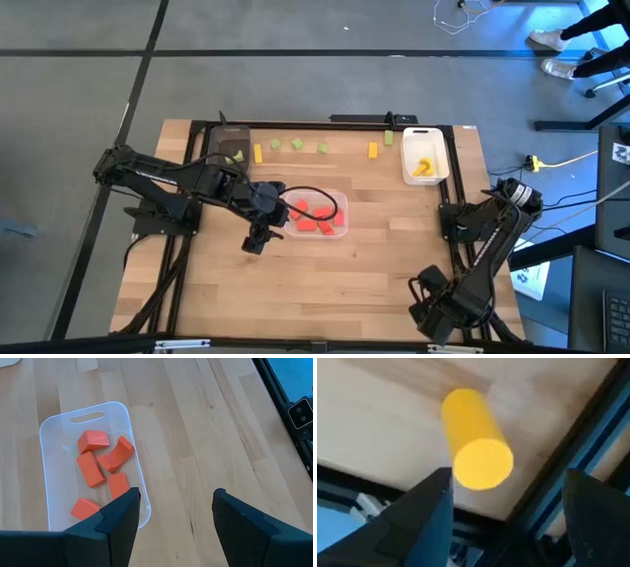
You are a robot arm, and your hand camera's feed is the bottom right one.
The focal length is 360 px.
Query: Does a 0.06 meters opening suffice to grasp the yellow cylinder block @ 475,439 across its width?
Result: yes
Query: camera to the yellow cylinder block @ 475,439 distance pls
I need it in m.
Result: 0.170 meters
